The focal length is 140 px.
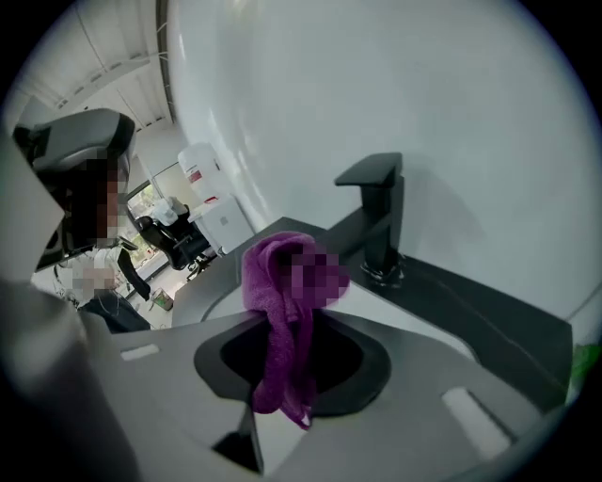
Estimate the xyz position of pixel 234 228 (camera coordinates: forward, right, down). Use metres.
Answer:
(1.103, -0.547, -0.090)

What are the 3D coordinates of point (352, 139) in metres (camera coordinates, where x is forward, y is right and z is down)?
(0.199, 0.084, -0.164)

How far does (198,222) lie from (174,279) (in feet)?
8.209

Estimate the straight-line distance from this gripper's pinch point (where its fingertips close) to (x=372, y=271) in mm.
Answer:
204

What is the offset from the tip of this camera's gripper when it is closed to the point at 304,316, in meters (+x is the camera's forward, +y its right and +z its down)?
(-0.020, 0.009, -0.002)

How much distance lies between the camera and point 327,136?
0.748ft

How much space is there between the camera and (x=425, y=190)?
0.160 metres

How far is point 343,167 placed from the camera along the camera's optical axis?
9.75 inches

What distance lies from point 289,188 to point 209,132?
821 millimetres

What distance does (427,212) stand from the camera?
0.571 feet

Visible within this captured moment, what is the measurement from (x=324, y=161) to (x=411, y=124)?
0.175 m

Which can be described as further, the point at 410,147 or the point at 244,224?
the point at 244,224

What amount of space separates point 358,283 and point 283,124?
0.386m

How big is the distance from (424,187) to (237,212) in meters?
1.143

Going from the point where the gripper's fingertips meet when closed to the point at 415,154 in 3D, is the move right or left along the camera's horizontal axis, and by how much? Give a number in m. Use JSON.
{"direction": "right", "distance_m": 0.160}

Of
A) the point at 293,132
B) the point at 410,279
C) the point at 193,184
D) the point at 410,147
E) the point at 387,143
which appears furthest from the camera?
the point at 193,184

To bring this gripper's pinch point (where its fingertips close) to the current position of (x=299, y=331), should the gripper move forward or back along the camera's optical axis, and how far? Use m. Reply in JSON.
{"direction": "back", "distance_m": 0.021}

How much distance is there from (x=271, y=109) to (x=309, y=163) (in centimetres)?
17.2

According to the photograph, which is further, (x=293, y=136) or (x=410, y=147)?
(x=293, y=136)

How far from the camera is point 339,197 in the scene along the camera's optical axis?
305mm

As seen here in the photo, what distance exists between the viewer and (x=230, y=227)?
108.1cm

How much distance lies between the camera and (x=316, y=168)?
11.90 inches

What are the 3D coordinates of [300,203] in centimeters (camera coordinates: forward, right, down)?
(44.0, -0.2, -11.2)

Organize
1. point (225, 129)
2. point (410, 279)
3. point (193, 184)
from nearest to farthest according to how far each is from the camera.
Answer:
point (410, 279), point (225, 129), point (193, 184)

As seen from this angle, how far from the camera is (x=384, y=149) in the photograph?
0.172m

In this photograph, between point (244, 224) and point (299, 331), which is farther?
point (244, 224)

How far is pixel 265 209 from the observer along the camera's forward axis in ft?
2.380
